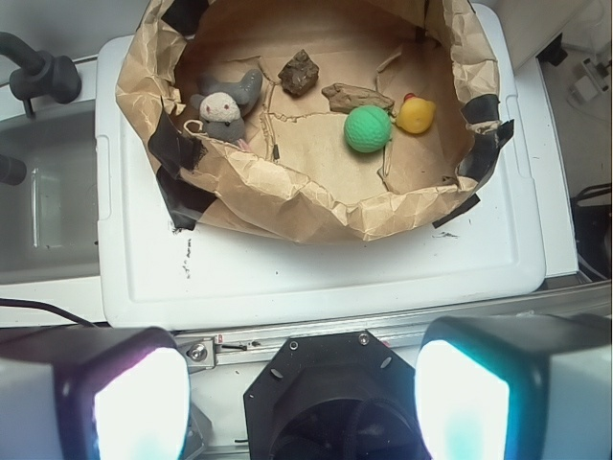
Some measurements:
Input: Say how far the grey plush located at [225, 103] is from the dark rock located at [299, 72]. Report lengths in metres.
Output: About 0.075 metres apart.
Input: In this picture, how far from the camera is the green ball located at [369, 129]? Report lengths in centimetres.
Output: Its depth is about 26.6 centimetres.
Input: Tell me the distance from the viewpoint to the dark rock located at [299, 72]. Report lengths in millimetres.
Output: Somewhere near 280 millimetres.
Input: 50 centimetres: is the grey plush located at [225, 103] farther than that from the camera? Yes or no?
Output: no
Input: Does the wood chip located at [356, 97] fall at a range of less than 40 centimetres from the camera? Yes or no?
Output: yes
